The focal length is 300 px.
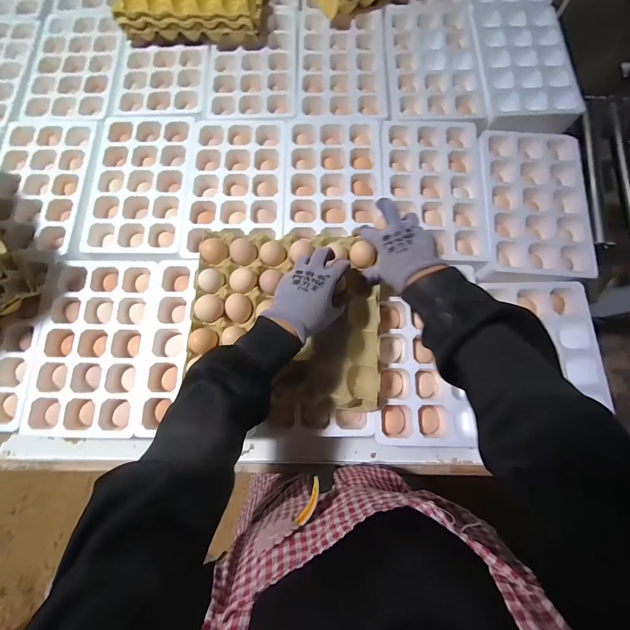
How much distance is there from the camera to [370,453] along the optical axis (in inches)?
20.46

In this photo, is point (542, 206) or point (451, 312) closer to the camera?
point (451, 312)

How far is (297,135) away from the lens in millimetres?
604

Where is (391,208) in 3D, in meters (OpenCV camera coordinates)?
(0.107, -0.149, 0.413)

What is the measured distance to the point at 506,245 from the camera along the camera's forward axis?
1.843ft

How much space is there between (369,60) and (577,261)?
2.046ft

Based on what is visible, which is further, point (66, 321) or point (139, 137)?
point (139, 137)

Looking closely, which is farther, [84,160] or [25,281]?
[84,160]

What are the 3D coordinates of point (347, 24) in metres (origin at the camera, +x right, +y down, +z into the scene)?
(0.076, -0.672, 0.683)

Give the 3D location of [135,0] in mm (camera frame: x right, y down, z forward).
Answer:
(-364, -640, 601)

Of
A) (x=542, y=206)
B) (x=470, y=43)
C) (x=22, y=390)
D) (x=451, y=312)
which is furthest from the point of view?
(x=470, y=43)

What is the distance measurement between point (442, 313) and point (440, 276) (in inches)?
1.71

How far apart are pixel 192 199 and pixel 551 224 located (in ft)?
2.237

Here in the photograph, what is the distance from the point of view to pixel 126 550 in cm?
20.8

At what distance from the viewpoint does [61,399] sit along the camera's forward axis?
488 mm

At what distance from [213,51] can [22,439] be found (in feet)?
2.893

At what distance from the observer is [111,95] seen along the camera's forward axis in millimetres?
634

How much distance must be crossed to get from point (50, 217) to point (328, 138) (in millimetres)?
570

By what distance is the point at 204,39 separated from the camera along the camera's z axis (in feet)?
2.166

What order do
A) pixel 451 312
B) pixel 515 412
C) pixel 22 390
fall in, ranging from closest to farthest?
pixel 515 412, pixel 451 312, pixel 22 390

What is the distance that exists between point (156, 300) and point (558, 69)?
3.152ft

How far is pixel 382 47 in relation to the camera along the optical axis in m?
0.660

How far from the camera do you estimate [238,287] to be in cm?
47.4
